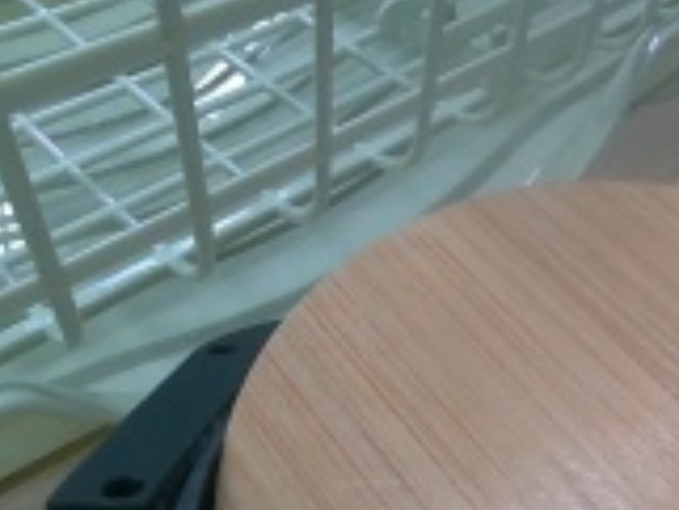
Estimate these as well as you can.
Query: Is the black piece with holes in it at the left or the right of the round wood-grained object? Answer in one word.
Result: Left
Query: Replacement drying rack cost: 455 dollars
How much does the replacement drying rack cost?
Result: 455 dollars
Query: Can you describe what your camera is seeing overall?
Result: A round, light brown object with a striped wood grain fills the lower right, with a black part with holes beside it. Behind it is a pale wire rack with a pale tray or base under it. The picture is rather blurry.
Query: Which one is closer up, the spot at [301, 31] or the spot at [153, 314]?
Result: the spot at [153, 314]
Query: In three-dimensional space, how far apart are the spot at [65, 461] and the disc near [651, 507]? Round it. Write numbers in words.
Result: nineteen centimetres
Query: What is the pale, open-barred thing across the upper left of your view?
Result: It is a wire rack, much like a dish drainer.
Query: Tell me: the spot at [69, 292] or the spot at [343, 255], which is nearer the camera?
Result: the spot at [69, 292]
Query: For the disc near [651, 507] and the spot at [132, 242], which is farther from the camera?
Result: the spot at [132, 242]
